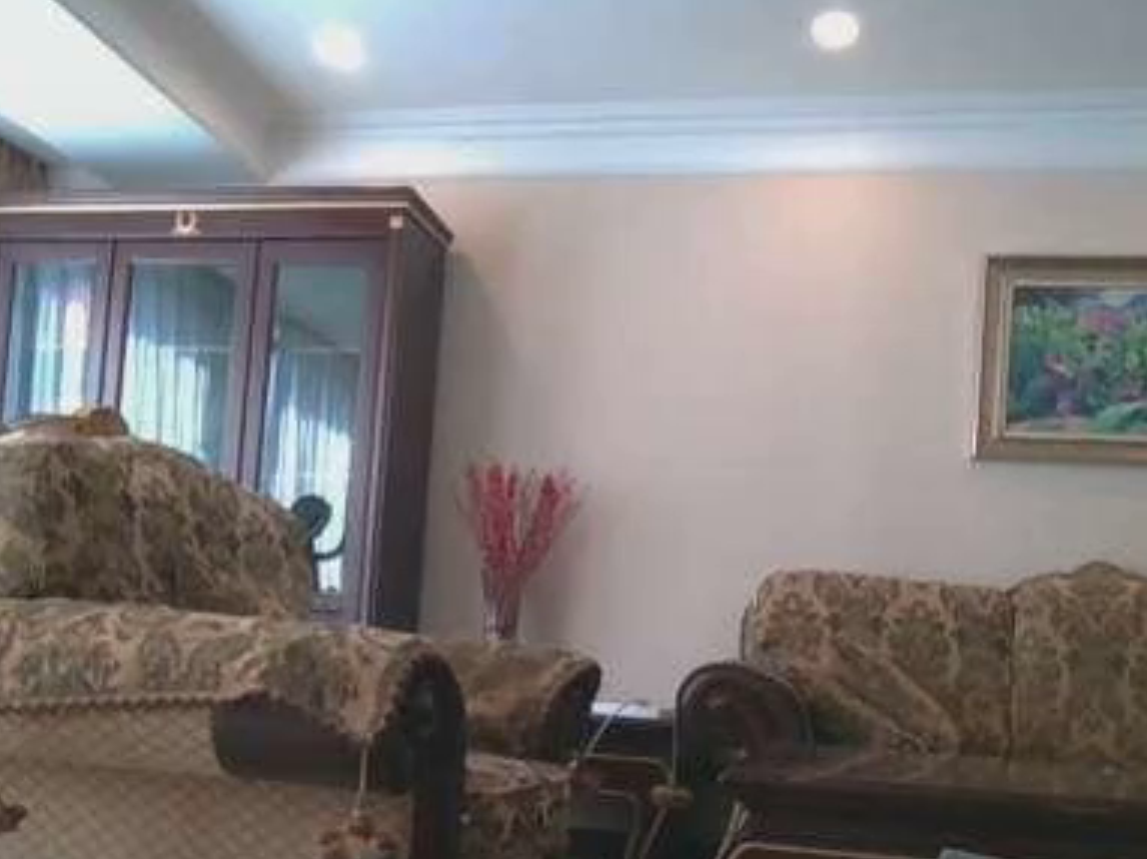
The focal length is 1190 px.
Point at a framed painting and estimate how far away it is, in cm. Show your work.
Location: (1112, 358)
Endpoints: (1113, 461), (1119, 260)
Span in pixels = sqrt((1119 - 1113)^2 + (461 - 260)^2) = 201 px
Real span ≈ 61.7 cm
Depth = focal length * real span / span in pixels = 1190 * 61.7 / 201 = 365.3 cm
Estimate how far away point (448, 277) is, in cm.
402.2
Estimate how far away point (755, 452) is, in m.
3.782
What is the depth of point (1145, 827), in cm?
153.0
